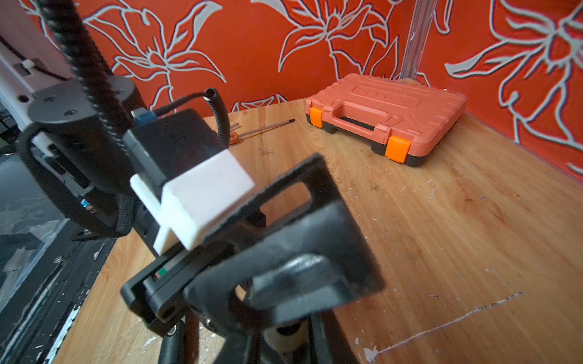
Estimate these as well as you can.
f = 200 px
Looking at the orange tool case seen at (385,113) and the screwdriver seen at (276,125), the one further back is the screwdriver.
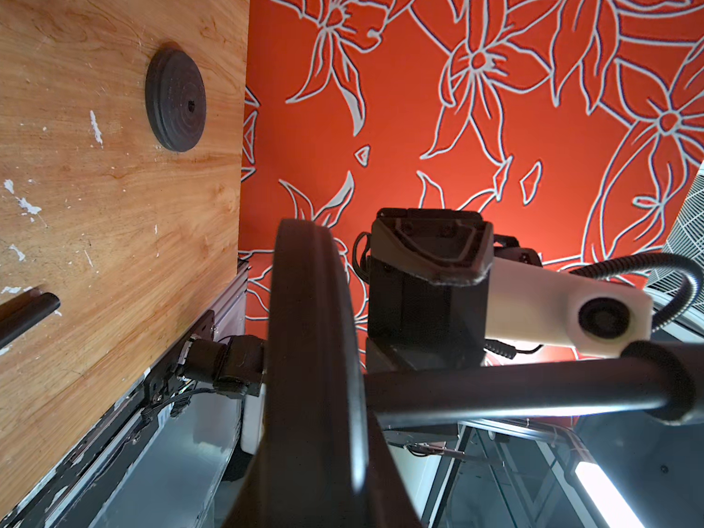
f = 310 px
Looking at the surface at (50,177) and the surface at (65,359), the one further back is the surface at (65,359).
